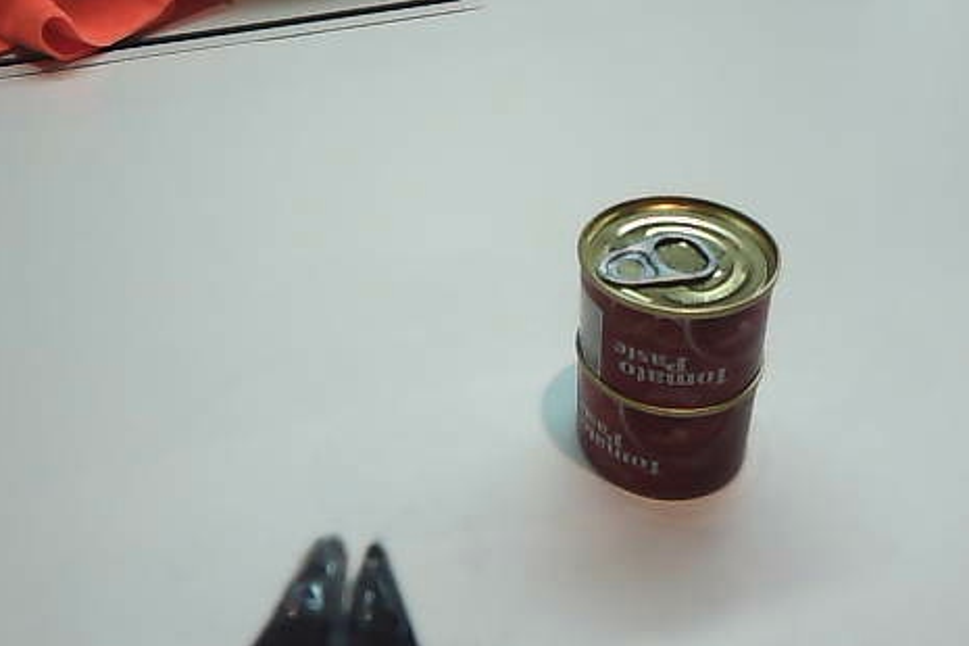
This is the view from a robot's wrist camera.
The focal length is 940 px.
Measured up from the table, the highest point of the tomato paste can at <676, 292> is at 7.8 cm.
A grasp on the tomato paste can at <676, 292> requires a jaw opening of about 5.0 cm.
